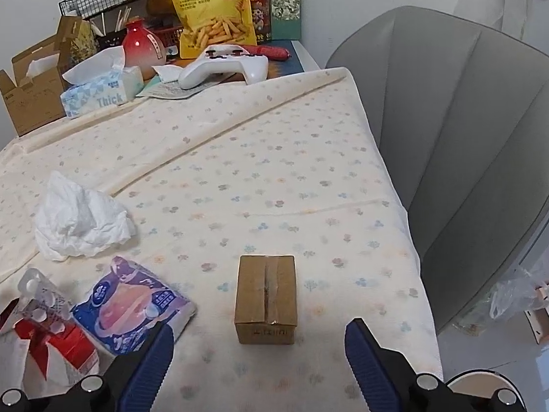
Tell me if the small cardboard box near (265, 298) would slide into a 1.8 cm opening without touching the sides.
no
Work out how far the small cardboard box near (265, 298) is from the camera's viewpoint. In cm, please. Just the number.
15.6
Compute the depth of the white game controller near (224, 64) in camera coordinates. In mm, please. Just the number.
425
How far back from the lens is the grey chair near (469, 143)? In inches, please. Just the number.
14.5
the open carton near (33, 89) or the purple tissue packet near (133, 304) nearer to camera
purple tissue packet
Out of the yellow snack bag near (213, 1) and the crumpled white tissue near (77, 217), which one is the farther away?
yellow snack bag
